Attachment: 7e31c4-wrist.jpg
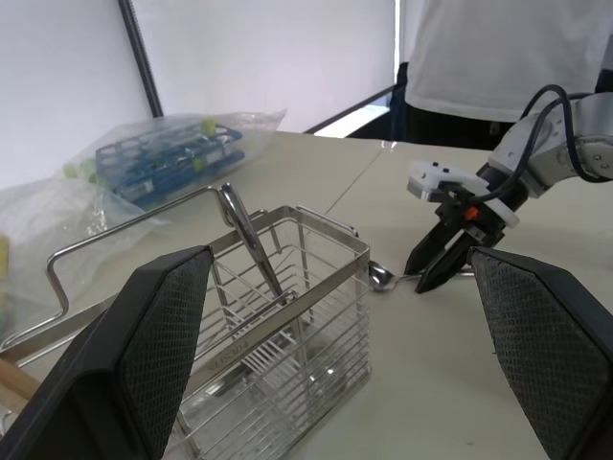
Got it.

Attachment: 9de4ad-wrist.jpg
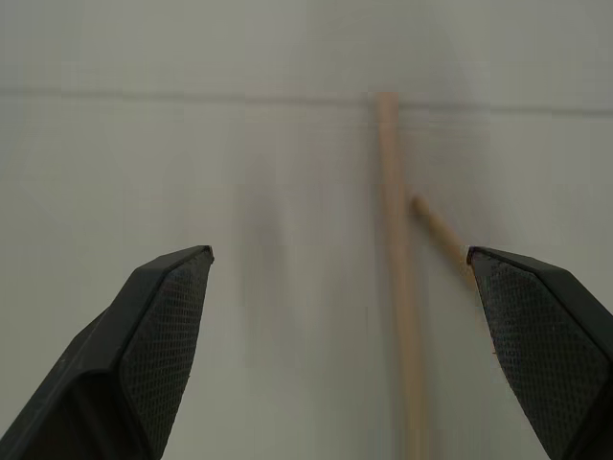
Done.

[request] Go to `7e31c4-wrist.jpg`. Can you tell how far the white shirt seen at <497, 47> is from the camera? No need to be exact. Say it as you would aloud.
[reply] Seven hundred thirty-seven millimetres
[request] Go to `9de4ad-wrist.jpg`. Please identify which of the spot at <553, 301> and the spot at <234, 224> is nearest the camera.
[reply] The spot at <553, 301>
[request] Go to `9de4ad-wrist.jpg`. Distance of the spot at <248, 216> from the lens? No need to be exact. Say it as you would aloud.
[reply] One hundred seventy millimetres
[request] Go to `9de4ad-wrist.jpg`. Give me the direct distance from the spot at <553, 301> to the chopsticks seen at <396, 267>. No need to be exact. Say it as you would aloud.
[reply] Ninety-two millimetres
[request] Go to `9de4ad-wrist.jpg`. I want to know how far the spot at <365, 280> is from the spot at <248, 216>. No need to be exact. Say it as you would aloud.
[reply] Fifty-nine millimetres
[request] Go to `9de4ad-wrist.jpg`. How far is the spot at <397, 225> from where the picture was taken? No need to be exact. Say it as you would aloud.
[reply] One hundred sixty-seven millimetres
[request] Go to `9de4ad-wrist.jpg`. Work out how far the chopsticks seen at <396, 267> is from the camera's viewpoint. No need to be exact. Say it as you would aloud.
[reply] One hundred sixty-one millimetres
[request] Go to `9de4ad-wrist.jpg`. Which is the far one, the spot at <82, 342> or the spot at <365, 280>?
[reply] The spot at <365, 280>
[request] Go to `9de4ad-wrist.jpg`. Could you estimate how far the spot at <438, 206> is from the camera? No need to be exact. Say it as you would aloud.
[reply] One hundred sixty-nine millimetres
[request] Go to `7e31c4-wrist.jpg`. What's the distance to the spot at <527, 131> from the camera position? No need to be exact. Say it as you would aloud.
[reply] Three hundred forty-two millimetres
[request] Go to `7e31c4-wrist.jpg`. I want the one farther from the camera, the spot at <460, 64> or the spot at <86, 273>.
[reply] The spot at <460, 64>
